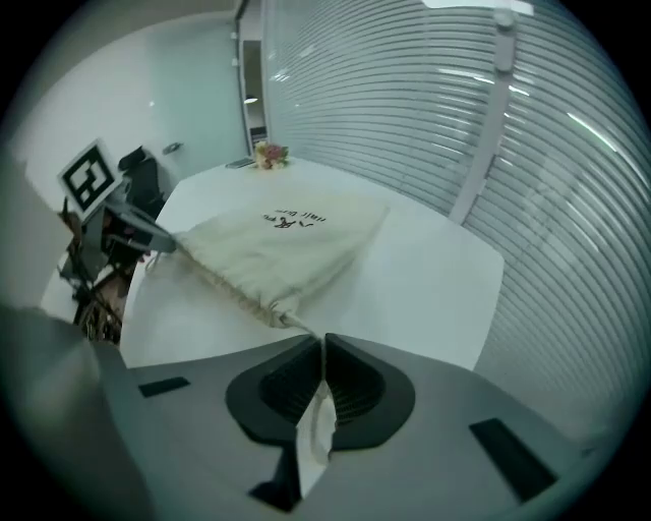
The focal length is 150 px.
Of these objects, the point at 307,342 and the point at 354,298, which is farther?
the point at 354,298

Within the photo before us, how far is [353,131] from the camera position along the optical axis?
1.294 feet

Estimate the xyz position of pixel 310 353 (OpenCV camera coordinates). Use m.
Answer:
(-0.010, 0.060, 0.089)

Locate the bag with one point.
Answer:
(276, 249)

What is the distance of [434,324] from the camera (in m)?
0.132

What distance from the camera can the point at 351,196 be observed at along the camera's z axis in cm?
31.9

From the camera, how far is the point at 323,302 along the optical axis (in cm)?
15.4

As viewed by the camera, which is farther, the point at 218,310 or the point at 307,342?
the point at 218,310

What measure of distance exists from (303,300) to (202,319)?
4.48 inches

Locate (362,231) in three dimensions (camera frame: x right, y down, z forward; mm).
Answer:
(56, -42, 226)

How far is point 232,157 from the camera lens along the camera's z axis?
57.94 inches

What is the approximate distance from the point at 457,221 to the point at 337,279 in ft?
0.989

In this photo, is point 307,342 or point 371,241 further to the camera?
point 371,241

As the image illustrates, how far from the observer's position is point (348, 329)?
13.4cm

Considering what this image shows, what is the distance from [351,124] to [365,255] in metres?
0.459

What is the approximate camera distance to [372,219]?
0.846 feet

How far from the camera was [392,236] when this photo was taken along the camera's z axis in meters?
0.229

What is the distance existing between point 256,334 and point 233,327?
2.4 cm
